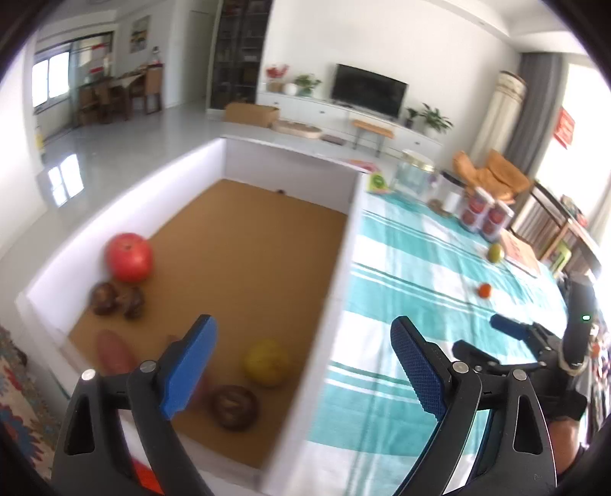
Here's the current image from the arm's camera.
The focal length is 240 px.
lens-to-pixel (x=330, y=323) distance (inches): 6.6
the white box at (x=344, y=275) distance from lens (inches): 8.0
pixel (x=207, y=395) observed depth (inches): 6.9
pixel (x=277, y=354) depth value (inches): 8.8
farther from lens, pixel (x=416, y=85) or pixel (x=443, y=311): pixel (x=416, y=85)
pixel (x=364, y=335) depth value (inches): 10.9
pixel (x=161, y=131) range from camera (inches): 86.6
